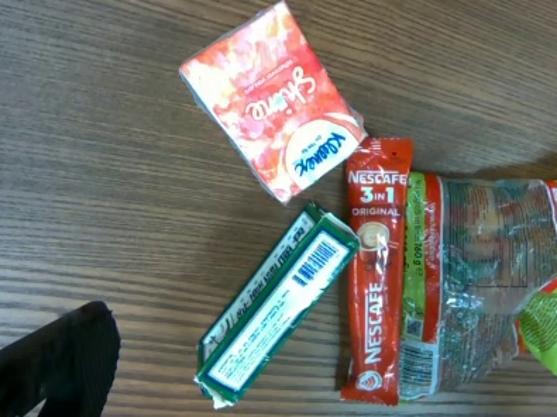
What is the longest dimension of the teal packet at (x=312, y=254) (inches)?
I'd put the teal packet at (x=312, y=254) at 3.9 in.
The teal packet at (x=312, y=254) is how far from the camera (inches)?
Around 8.3 in.
